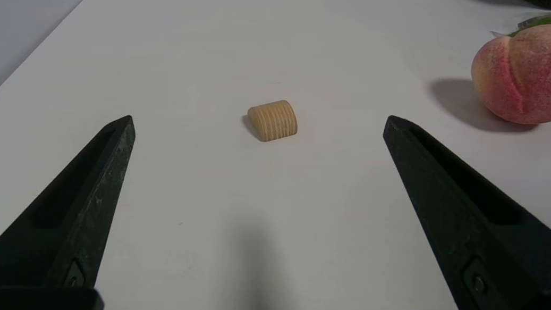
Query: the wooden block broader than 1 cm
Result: Yes.
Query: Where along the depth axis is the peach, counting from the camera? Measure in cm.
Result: 26.7 cm.
